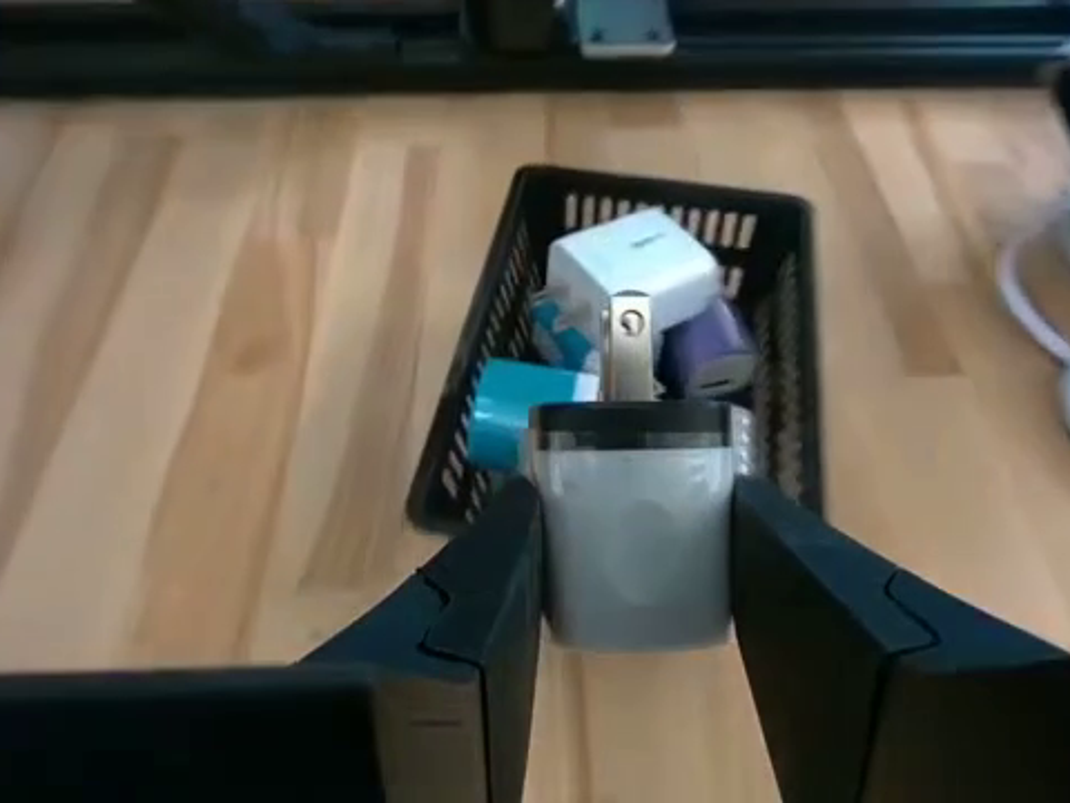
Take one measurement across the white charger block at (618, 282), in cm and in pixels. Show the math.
Actual span ≈ 5.3 cm
Endpoints: (560, 301), (709, 253)
Span in pixels = √((709 − 560)² + (301 − 253)²) = 157 px
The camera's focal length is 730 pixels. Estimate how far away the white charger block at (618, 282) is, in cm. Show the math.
Distance from the camera = focal length × actual span ÷ span in pixels = 730 × 5.3 ÷ 157 = 24.6 cm
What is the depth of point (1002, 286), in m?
0.31
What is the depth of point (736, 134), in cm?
38.1
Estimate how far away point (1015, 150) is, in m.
0.38
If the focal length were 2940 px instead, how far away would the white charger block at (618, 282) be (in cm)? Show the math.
Distance from the camera = focal length × actual span ÷ span in pixels = 2940 × 5.3 ÷ 157 = 99.2 cm
